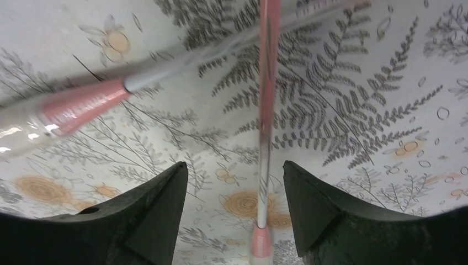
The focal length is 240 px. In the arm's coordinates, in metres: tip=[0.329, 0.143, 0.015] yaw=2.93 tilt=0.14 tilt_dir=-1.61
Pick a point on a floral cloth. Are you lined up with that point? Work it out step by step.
Floral cloth: at (371, 116)
Spot straight below the gripper: (235, 151)
Error right in the image ≈ 0.078 m
Error up in the image ≈ 0.030 m
Image right, in the arm's axes = (cos(yaw), sin(yaw)) = (cos(2.93), sin(2.93)) = (-0.978, 0.210)
Image up, in the arm's axes = (-sin(yaw), cos(yaw)) = (-0.210, -0.978)
Move = error right * image right + error up * image up = 0.078 * (-0.978, 0.210) + 0.030 * (-0.210, -0.978) = (-0.083, -0.013) m
Goal = tip + move = (0.329, 0.143) + (-0.083, -0.013) = (0.246, 0.130) m
Length of the move = sqrt((-0.083)^2 + (-0.013)^2) = 0.084 m
Lined up (within 0.02 m)? 0.084 >= 0.02, so no
